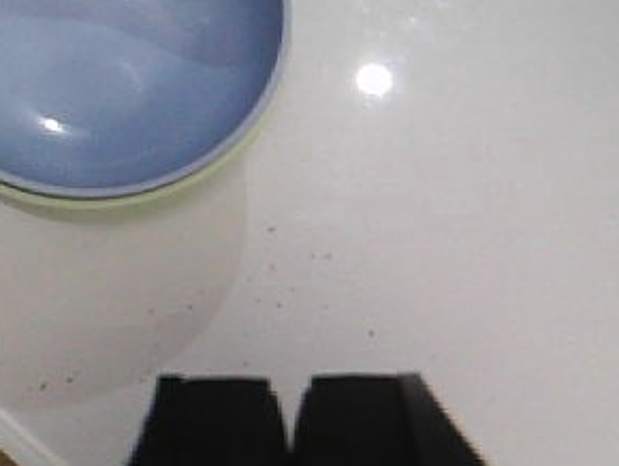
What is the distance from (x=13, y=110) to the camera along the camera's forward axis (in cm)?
37.4

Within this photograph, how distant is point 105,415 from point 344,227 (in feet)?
0.36

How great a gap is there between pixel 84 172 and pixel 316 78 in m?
0.11

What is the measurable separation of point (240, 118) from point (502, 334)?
12.6cm

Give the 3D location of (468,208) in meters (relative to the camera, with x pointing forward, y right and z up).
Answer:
(0.406, 0.061, 0.010)

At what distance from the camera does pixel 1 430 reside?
0.35 m

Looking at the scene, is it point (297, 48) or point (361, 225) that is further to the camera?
point (297, 48)

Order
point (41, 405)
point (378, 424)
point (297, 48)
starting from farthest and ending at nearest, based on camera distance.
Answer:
point (297, 48) > point (41, 405) > point (378, 424)

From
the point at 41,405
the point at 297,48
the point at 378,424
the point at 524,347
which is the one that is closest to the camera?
the point at 378,424

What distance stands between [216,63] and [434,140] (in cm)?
9.4

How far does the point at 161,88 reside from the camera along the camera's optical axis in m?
0.39

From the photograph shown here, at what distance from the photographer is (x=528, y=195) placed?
1.348 ft

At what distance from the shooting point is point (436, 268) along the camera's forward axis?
39.5 cm

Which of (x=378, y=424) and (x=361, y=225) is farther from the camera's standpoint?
(x=361, y=225)

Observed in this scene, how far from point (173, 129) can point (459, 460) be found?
29.0 cm

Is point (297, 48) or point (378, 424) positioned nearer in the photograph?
point (378, 424)

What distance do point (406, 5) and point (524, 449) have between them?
18.6 centimetres

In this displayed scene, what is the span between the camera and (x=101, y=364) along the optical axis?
366mm

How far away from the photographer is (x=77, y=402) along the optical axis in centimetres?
36.0

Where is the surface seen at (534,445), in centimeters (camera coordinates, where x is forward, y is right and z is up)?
(37.3, 7.8, -7.3)

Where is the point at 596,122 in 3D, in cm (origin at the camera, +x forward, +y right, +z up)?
(42.8, 11.6, 4.5)

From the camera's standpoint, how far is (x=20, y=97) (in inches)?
14.87

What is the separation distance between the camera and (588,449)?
375 mm
